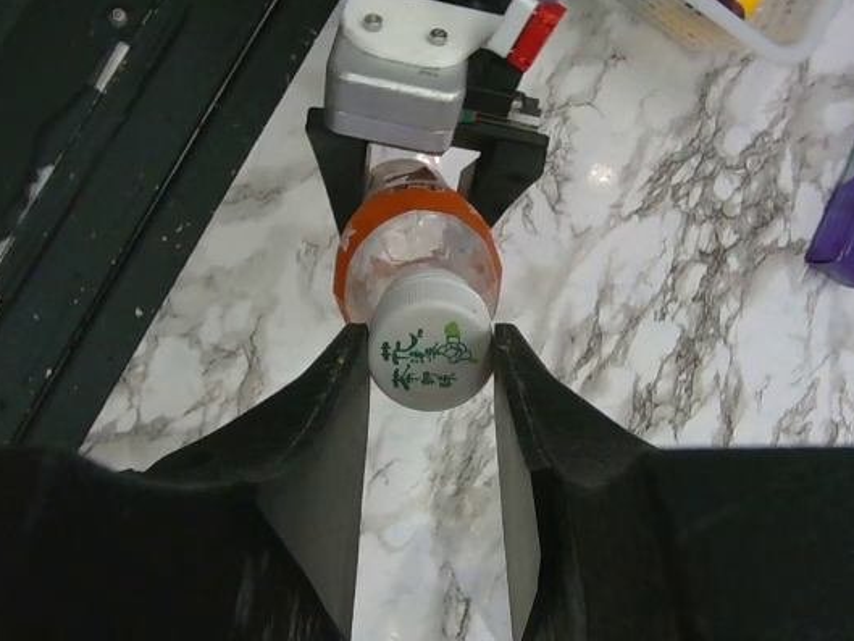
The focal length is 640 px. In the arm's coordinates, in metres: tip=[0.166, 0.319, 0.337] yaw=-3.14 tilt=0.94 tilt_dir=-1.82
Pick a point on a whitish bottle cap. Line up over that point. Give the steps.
Whitish bottle cap: pixel (431, 359)
Spot straight below the gripper: (433, 340)
Offset right in the picture ≈ -0.003 m
Offset up in the picture ≈ -0.003 m
Picture right, in the arm's axes = (cos(yaw), sin(yaw)) = (cos(-3.14), sin(-3.14)) = (-1.000, -0.002)
Picture up, in the arm's axes = (-sin(yaw), cos(yaw)) = (0.002, -1.000)
Move = offset right × picture right + offset up × picture up = -0.003 × (-1.000, -0.002) + (-0.003) × (0.002, -1.000) = (0.003, 0.003) m
Goal = tip + move = (0.166, 0.319) + (0.003, 0.003) = (0.169, 0.322) m
Length of the move = √(0.003² + 0.003²) = 0.004 m
Already lined up (within 0.02 m)? 0.004 < 0.02, so yes
